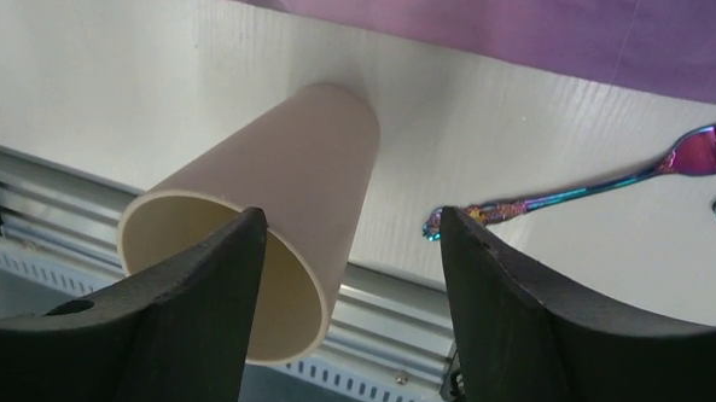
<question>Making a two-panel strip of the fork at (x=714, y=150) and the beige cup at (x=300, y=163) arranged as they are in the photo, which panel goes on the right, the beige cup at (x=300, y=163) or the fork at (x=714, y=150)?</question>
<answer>the fork</answer>
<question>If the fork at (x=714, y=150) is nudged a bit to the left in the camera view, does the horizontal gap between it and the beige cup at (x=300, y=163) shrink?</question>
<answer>yes</answer>
